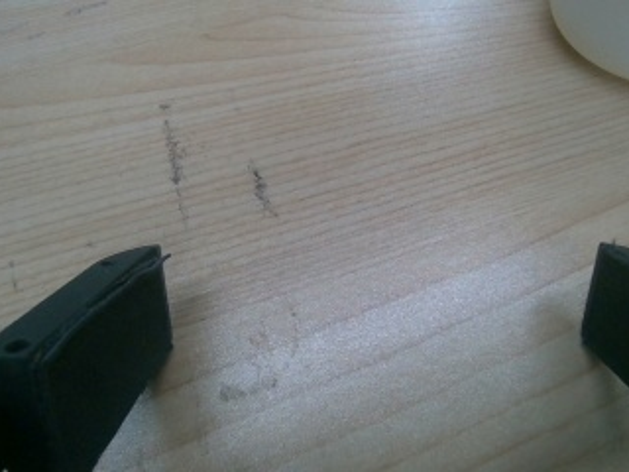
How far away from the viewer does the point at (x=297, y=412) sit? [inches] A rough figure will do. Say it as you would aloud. four inches
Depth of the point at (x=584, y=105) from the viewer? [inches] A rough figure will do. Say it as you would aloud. five inches
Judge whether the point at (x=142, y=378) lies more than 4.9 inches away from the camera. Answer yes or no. no
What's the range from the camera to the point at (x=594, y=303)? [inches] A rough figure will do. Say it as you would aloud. three inches
